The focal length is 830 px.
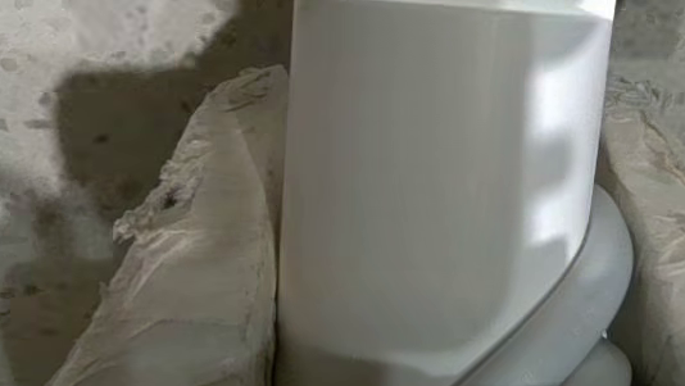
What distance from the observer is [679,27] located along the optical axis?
6.70 inches

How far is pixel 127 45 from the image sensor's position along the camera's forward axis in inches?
5.97

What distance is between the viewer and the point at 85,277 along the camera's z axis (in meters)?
0.169

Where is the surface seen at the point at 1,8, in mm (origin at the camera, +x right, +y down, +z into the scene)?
(-59, -32, 144)

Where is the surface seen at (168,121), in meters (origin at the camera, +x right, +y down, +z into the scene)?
(-0.033, -0.014, 0.159)

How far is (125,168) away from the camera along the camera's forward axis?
16.1 cm

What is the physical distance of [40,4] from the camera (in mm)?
145

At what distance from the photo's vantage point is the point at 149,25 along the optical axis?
0.495 feet

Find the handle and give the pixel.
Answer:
(438, 222)

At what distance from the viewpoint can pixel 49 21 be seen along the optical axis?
0.482 feet

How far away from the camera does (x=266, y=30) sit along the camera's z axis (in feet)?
0.512
